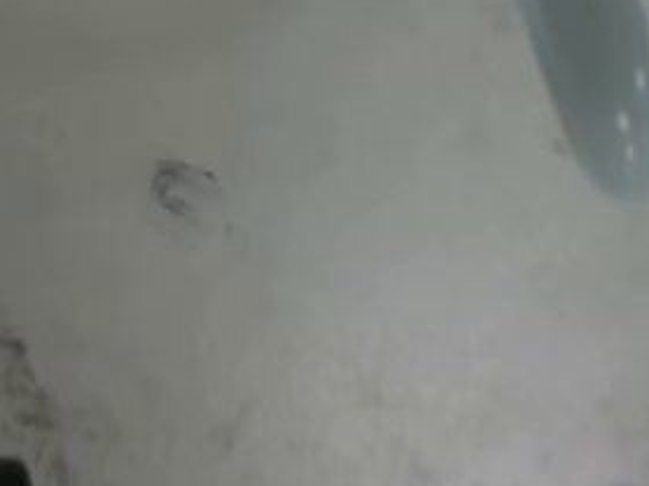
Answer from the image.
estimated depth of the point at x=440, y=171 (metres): 0.214
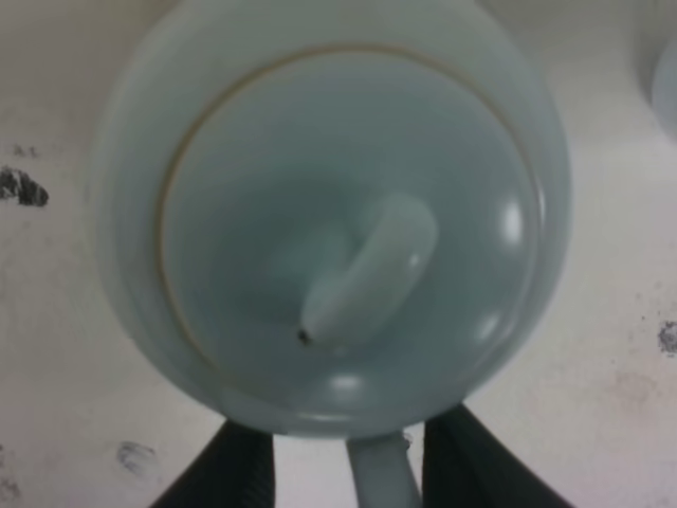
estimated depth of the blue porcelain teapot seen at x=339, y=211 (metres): 0.074
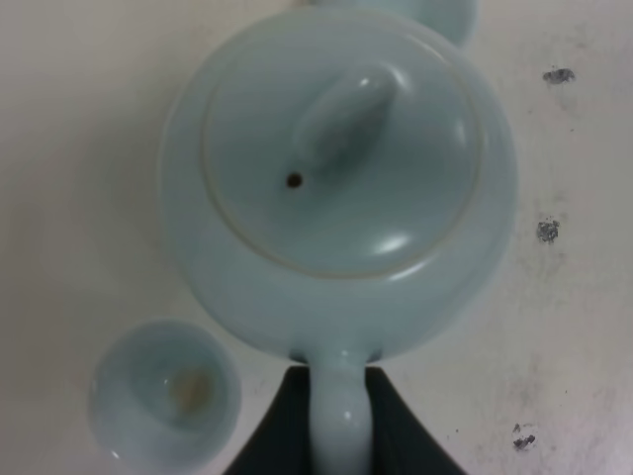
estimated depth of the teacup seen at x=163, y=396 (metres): 0.248
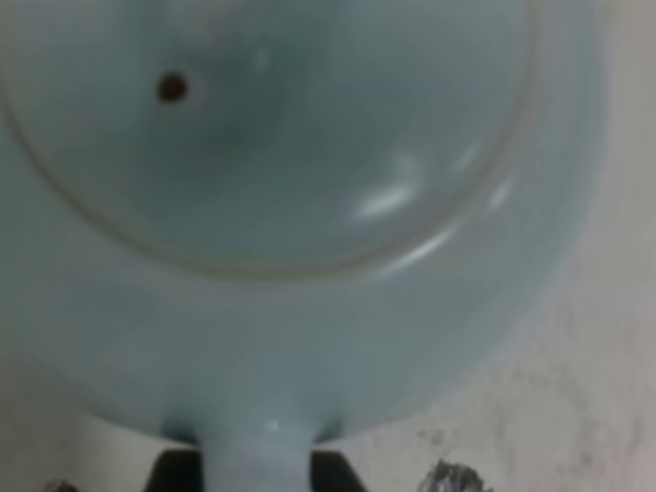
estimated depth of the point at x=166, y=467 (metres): 0.114
